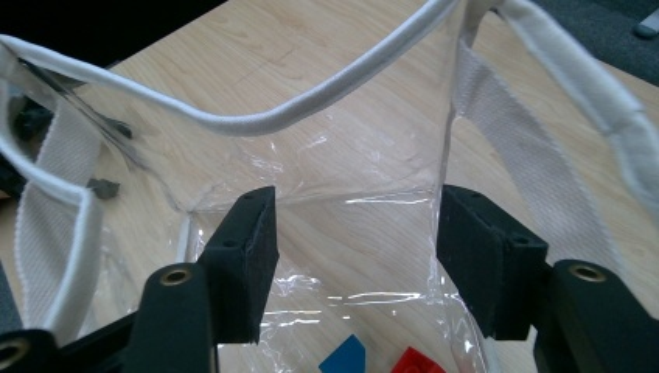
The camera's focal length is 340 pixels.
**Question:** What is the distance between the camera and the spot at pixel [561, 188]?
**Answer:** approx. 5.5 inches

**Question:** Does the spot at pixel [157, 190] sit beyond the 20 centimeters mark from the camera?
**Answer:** yes

